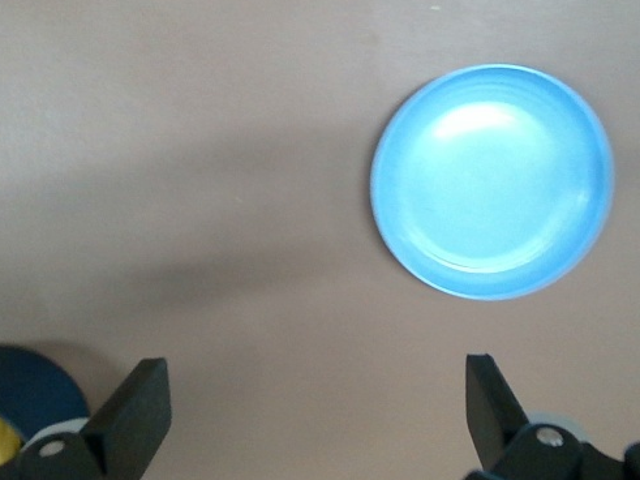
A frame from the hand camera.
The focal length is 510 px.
Operator: How far from the camera would you say the pot seen at <9, 381> is (millimetres)?
Robot: 420
Operator: Is the pot seen at <9, 381> on the gripper's right or left side?
Robot: left
Operator: Report the pot seen at <9, 381>'s offset above or below the gripper's aim line in the gripper's frame. Answer in millimetres.
Robot: down: 138
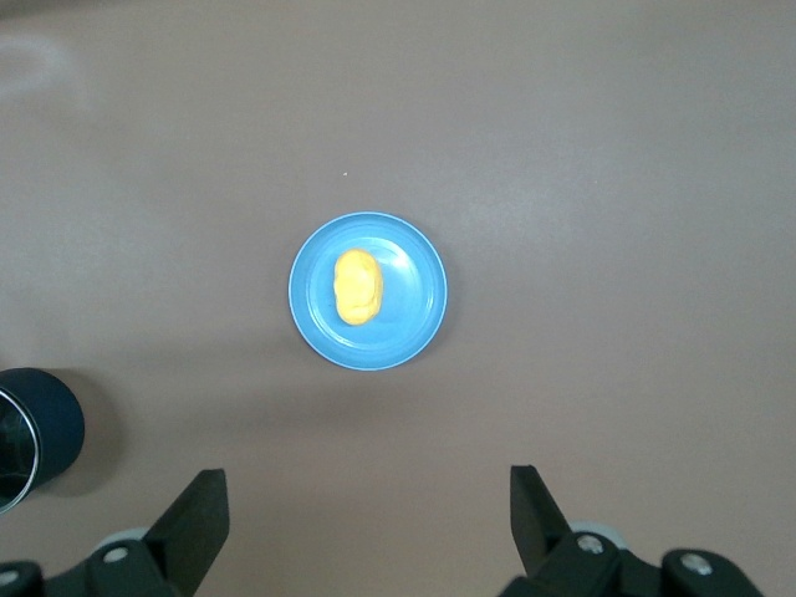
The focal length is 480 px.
Operator: How far from the camera would you say the potato seen at <360, 287> is (millimetres)?
Robot: 562
Operator: Is the potato seen at <360, 287> on the gripper's right or left side?
Robot: left
Operator: Report the potato seen at <360, 287>'s offset above or below the gripper's aim line in the gripper's frame. Answer in millimetres.
Robot: up: 28
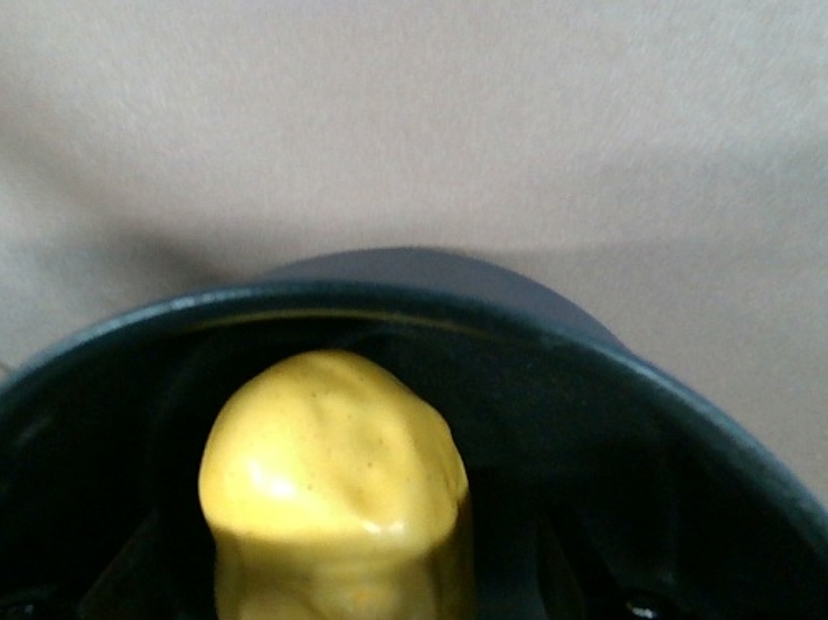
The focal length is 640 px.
Operator: How far from the camera would you say the potato seen at <334, 497> is (millimetres)?
Robot: 124
Operator: Report the potato seen at <334, 497>'s offset above or below the gripper's aim line in the gripper's frame. Answer in millimetres.
Robot: up: 23
